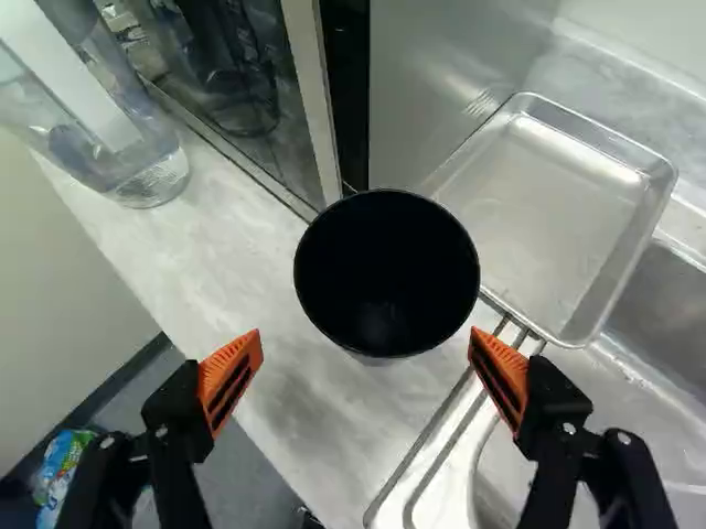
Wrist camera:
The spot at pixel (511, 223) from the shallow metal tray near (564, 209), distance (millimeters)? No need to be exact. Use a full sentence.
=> The spot at pixel (511, 223) and the shallow metal tray near (564, 209) sit about 72 millimeters from each other.
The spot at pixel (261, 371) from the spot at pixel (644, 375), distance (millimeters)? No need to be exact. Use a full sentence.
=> The spot at pixel (261, 371) and the spot at pixel (644, 375) sit about 573 millimeters from each other.
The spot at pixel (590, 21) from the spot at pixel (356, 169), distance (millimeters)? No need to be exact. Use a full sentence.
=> The spot at pixel (590, 21) and the spot at pixel (356, 169) sit about 401 millimeters from each other.
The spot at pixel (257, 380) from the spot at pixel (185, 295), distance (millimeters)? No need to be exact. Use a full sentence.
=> The spot at pixel (257, 380) and the spot at pixel (185, 295) sit about 131 millimeters from each other.
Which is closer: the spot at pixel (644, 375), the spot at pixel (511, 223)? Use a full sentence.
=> Of the spot at pixel (644, 375) and the spot at pixel (511, 223), the lower depth value goes to the spot at pixel (511, 223).
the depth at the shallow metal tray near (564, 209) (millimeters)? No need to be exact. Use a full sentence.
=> The shallow metal tray near (564, 209) appears at a camera distance of 317 millimeters.
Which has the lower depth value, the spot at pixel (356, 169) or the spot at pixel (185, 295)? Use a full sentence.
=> When the spot at pixel (356, 169) and the spot at pixel (185, 295) are compared by distance to the camera, the closer is the spot at pixel (356, 169).
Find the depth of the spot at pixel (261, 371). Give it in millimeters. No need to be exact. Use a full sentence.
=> Seen from the camera, the spot at pixel (261, 371) lies at a depth of 262 millimeters.
